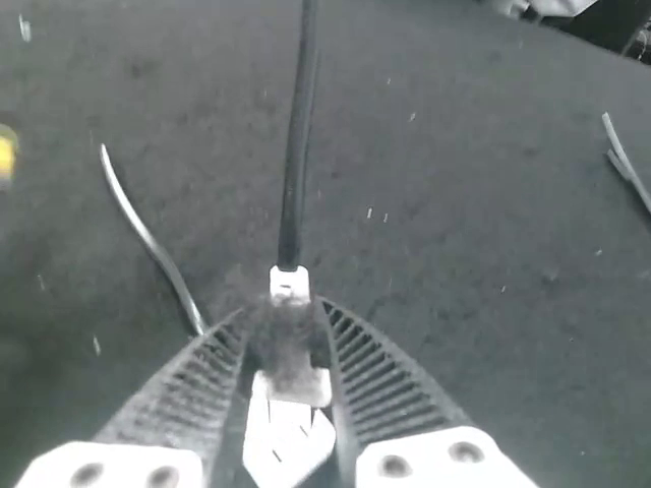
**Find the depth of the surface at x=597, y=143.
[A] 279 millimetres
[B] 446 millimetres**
A

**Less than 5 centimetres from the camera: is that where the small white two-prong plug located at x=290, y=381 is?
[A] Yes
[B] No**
B

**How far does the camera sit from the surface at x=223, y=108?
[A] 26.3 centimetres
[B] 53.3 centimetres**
A

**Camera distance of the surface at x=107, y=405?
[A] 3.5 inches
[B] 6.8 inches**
B

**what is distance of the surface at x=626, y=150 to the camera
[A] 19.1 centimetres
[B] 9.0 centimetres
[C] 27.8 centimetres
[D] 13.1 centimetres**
C

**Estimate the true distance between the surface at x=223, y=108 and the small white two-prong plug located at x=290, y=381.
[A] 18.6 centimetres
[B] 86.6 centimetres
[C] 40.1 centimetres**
A

